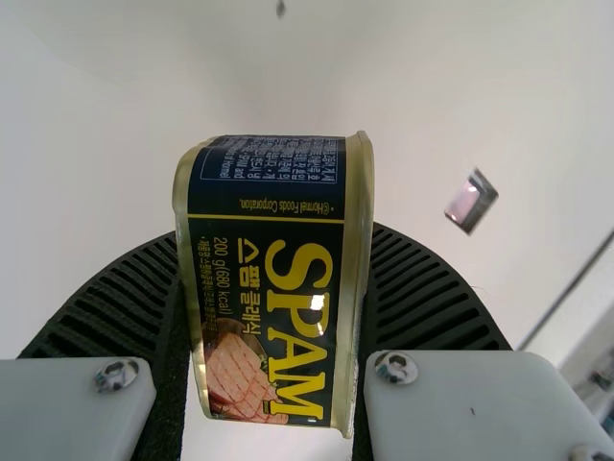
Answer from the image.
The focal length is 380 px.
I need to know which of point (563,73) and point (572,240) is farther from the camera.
point (572,240)

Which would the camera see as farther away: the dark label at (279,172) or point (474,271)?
point (474,271)

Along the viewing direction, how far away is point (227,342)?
0.104 metres

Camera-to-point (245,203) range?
0.090 metres

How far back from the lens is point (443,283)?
0.095 metres

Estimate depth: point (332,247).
0.091 metres

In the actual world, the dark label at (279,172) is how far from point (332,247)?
0.022 metres

